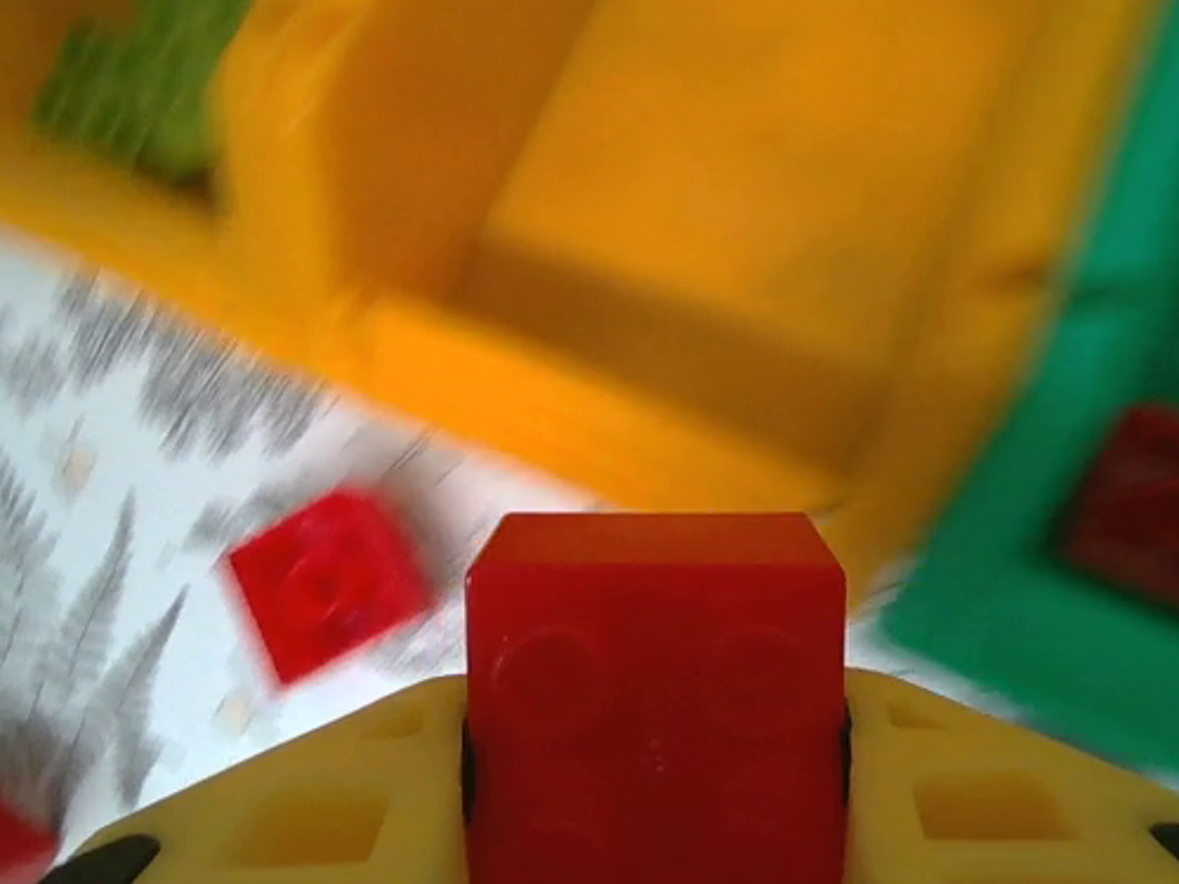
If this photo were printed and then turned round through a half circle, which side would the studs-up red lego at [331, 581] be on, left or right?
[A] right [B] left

A

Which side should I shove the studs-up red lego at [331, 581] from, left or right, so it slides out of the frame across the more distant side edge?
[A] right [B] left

B

